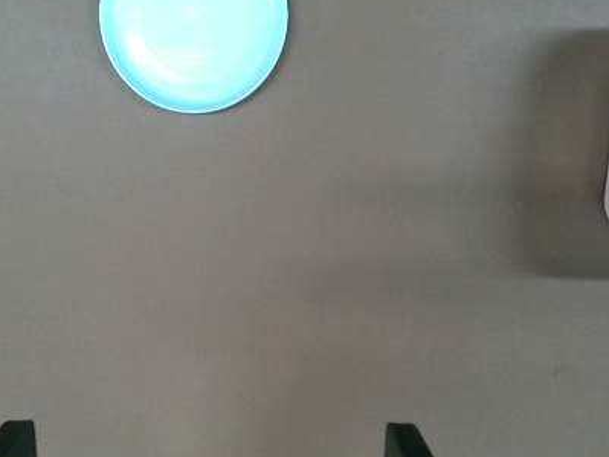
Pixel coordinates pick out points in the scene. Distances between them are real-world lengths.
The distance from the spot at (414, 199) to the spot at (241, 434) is 13.0 in.
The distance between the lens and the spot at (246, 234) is 25.0 in.
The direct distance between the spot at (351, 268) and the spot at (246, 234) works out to 4.7 in.
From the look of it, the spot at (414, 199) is 25.2 in from the camera.
